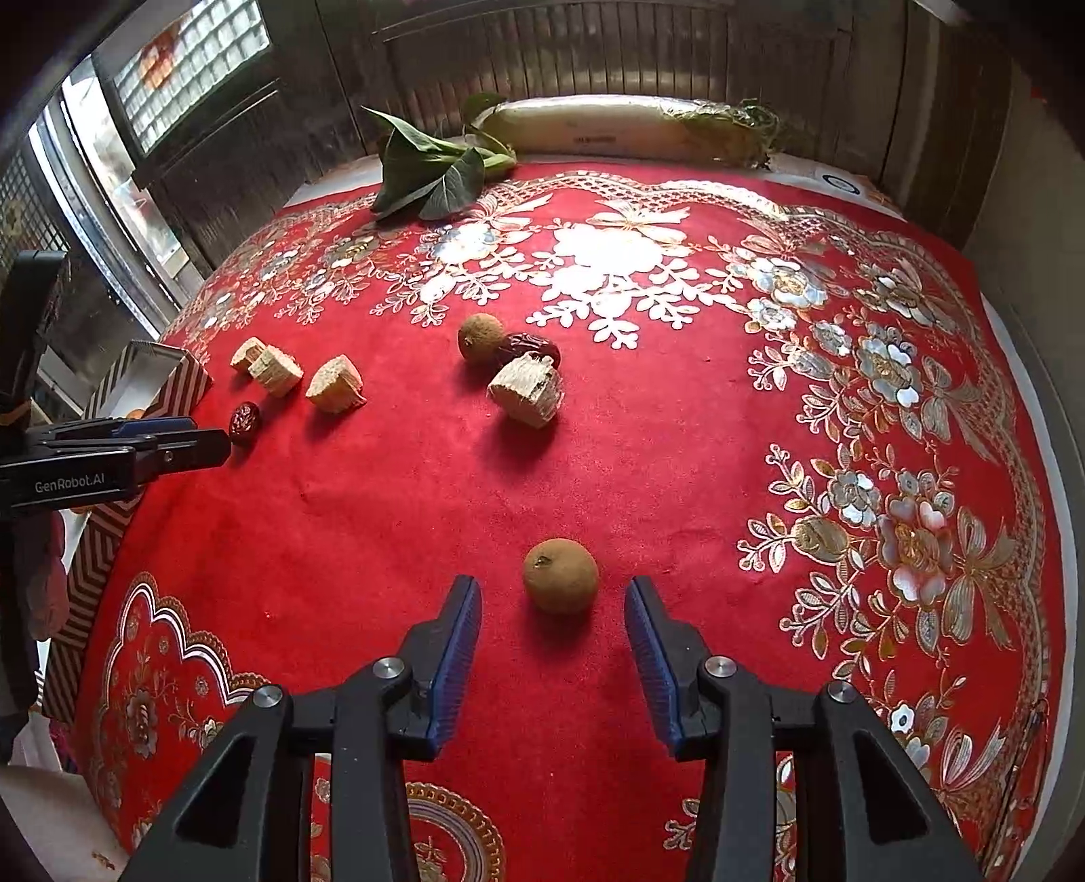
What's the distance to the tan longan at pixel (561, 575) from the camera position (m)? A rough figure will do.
It's about 0.12 meters away.
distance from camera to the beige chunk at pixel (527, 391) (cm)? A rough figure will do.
I'd say 16 centimeters.
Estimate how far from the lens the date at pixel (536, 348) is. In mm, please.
I'd say 176 millimeters.
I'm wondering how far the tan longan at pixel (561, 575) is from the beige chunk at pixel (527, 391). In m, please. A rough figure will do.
roughly 0.07 meters
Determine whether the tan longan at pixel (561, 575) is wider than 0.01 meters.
Yes.
